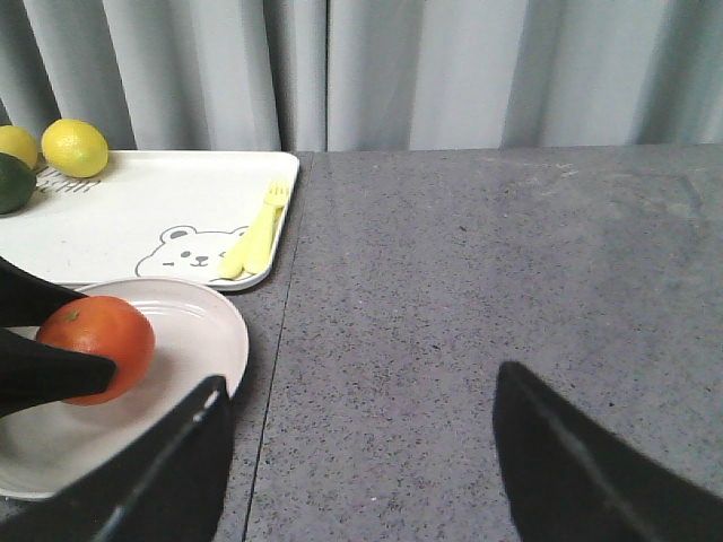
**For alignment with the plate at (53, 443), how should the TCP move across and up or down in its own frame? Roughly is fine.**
20 centimeters left; 17 centimeters down.

